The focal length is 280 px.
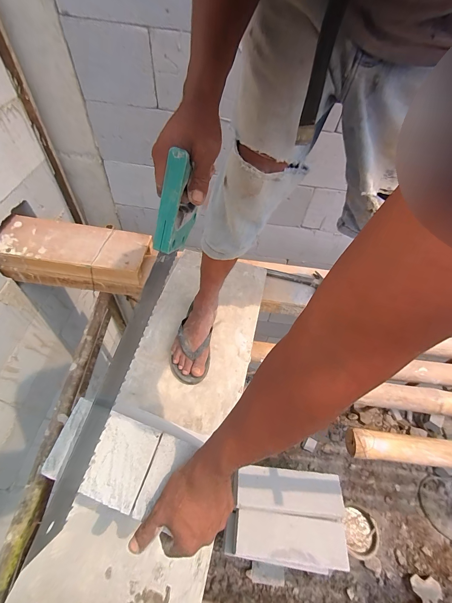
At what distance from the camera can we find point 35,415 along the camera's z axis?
1.215 metres

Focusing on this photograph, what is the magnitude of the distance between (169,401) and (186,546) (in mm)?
374

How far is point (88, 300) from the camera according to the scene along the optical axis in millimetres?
1569

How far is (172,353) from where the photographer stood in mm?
726

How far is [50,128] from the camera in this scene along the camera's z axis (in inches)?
40.26

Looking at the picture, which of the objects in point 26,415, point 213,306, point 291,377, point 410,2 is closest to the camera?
point 291,377

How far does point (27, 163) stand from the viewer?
3.309 ft

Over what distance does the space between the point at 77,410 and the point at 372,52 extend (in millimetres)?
663

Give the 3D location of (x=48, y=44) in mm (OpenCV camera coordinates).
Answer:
(-546, -789, 848)

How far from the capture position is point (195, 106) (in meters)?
0.312

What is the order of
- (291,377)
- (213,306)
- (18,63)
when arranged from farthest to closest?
(18,63), (213,306), (291,377)

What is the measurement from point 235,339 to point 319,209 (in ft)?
2.567

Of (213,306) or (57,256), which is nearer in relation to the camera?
(213,306)

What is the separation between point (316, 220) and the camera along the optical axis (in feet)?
4.195

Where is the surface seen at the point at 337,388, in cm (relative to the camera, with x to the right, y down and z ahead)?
(7.4, 5.8, 18.5)

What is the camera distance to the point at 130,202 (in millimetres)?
1266

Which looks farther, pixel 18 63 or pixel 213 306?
pixel 18 63

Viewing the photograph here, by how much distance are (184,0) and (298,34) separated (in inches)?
25.44

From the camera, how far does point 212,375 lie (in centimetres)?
71.6

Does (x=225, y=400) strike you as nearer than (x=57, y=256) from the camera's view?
Yes

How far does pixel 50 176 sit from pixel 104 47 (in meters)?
0.521

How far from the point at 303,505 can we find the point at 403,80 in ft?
6.549

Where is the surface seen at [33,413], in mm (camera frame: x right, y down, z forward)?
(-842, 490, 1208)
